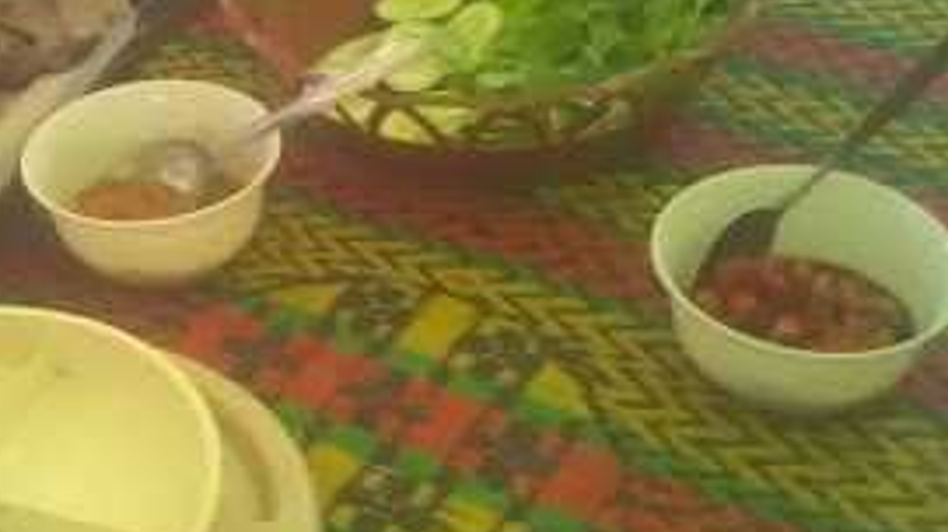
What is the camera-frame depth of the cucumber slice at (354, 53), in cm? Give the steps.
Opposite edges: (318, 64), (393, 41)
Actual size across the view ≈ 4.9 cm
Size in the image = √((393 − 318)² + (64 − 41)²) = 78 px
Focal length ≈ 1790 px
Depth = focal length × actual size ÷ size in the image = 1790 × 4.9 ÷ 78 = 112.4 cm
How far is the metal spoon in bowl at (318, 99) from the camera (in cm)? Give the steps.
Opposite edges: (143, 181), (421, 53)
Actual size across the view ≈ 18.0 cm
Size in the image = √((421 − 143)² + (181 − 53)²) = 306 px
Depth = focal length × actual size ÷ size in the image = 1790 × 18.0 ÷ 306 = 105.3 cm
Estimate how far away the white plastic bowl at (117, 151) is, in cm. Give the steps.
Opposite edges: (20, 159), (281, 159)
Actual size across the view ≈ 15.4 cm
Size in the image = 281 − 20 = 261 px
Depth = focal length × actual size ÷ size in the image = 1790 × 15.4 ÷ 261 = 105.6 cm
